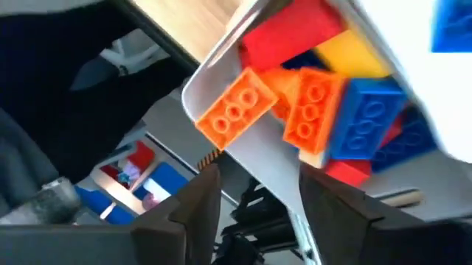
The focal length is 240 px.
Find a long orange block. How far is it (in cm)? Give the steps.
Pixel: (246, 100)
Opposite edges: (221, 96), (250, 124)
Size in the image = √((250 - 221)² + (124 - 96)²) = 40 px
Real size ≈ 3.2 cm
Depth = focal length × real size / size in the image = 240 × 3.2 / 40 = 19.2 cm
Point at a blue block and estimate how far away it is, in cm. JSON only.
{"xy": [374, 99], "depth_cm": 16.3}
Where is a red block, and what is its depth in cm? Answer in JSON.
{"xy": [307, 23], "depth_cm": 14.3}
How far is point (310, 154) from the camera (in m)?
0.210
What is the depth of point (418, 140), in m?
0.203
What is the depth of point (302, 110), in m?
0.193
